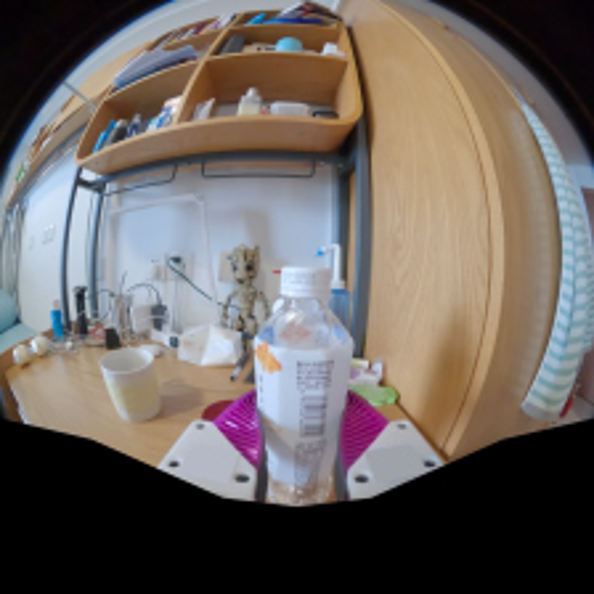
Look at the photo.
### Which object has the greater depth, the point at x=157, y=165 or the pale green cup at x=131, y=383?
The point at x=157, y=165.

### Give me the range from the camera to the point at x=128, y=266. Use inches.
23.9 in.

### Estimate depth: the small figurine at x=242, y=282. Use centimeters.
50.0 cm.

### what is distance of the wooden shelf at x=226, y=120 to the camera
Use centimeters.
34.9 cm.

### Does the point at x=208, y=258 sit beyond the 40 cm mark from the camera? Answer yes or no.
Yes.

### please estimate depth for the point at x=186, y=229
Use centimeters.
61.5 cm.

